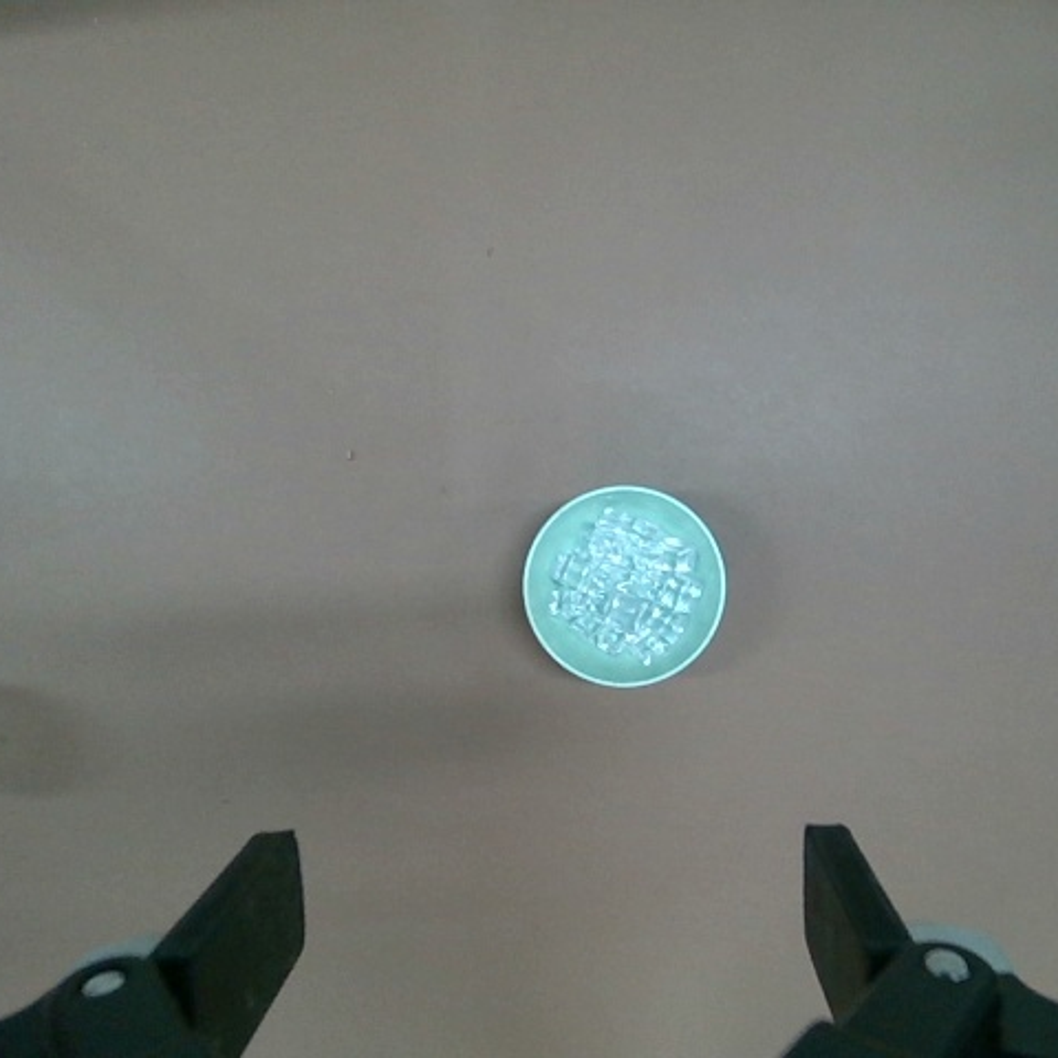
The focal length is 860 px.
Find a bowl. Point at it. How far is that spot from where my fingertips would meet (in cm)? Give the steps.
Where the fingertips would meet: at (552, 843), depth ≈ 16.4 cm
Bowl: at (567, 530), depth ≈ 59.5 cm
Forward = object depth - fingertip depth = 59.5 - 16.4 = 43.1 cm
Right of the fingertips ≈ -1.8 cm
Down from the fingertips ≈ -6.1 cm
Distance = √(forward² + right² + down²) = √(43.1² + (-1.8)² + (-6.1)²) = 43.6 cm
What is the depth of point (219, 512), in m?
0.622
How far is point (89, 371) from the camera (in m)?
0.617
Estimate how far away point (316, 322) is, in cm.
61.3
